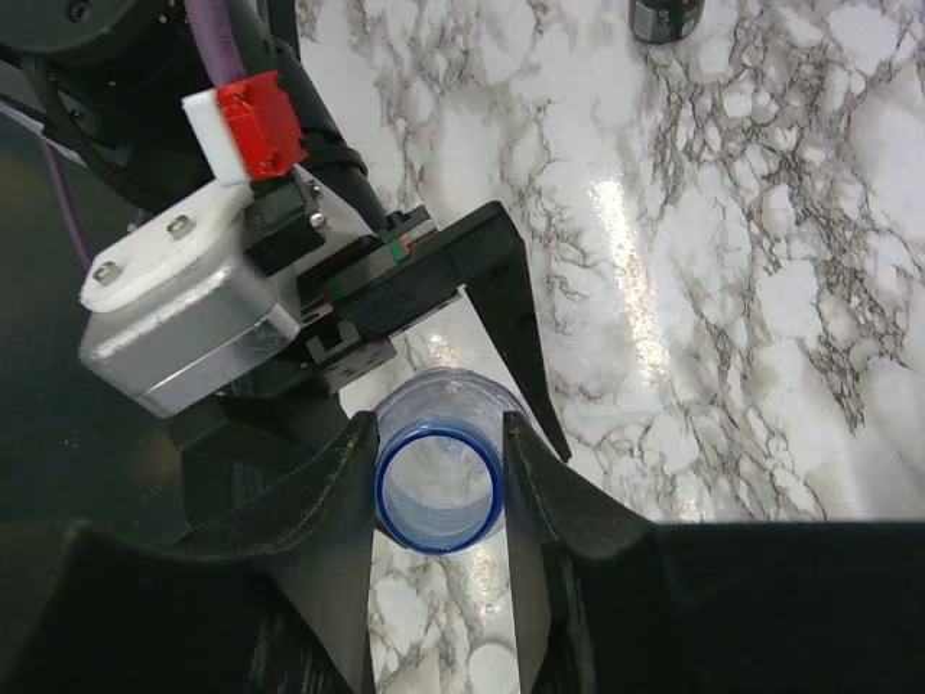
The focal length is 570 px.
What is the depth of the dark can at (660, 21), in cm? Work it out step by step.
Real span: about 5.1 cm
Opposite edges: (630, 21), (698, 21)
Span in the image = 698 - 630 = 68 px
Distance from the camera = focal length * real span / span in the image = 570 * 5.1 / 68 = 42.8 cm
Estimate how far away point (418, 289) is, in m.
0.188
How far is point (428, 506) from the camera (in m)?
0.141
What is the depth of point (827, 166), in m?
0.412
